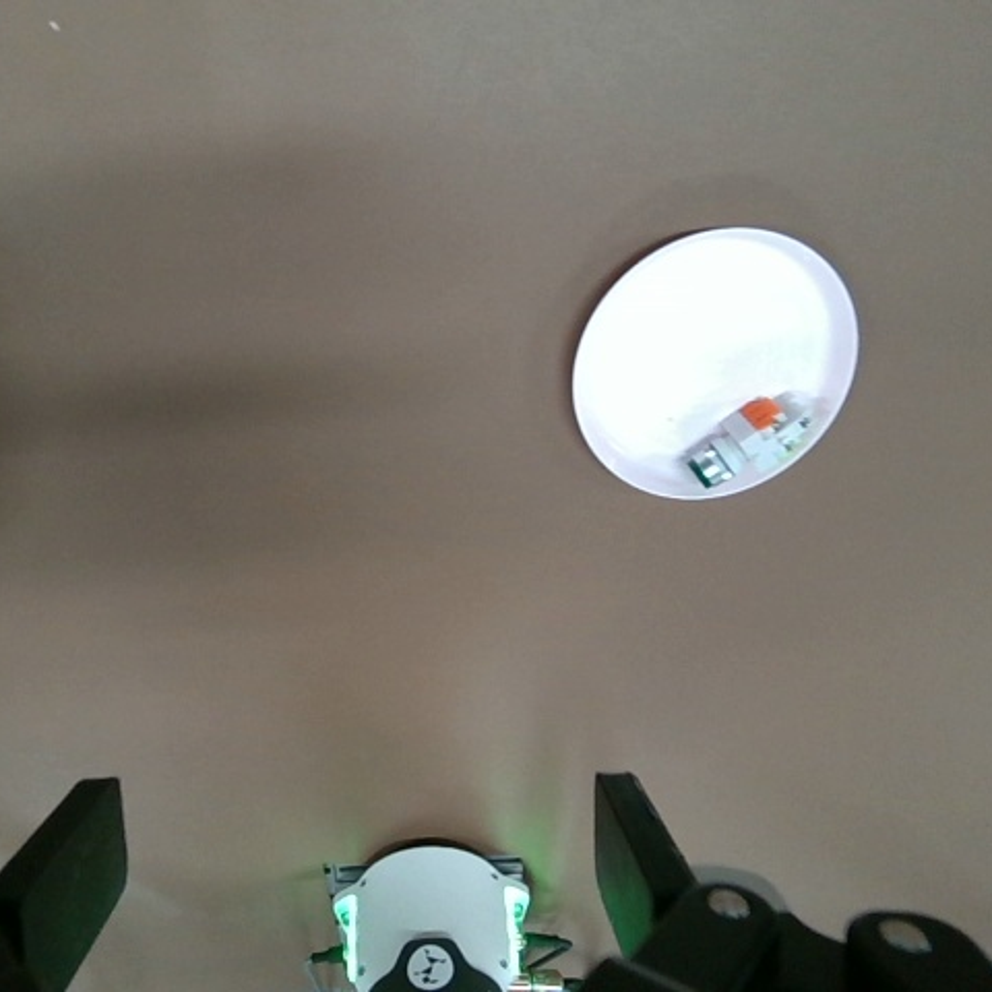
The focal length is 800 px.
<question>To reach the orange switch at pixel (749,439), how far do I go left or right, up or down, forward or back? (in centimeters)</question>
<answer>Shift 23.7 centimetres to the right, 5.7 centimetres up and 36.9 centimetres forward.</answer>
<question>How should the TCP move, along its own three axes, to reach the pink plate at pixel (678,352)? (in centimeters)</question>
<answer>It's 19.2 centimetres to the right, 11.4 centimetres up and 38.0 centimetres forward.</answer>
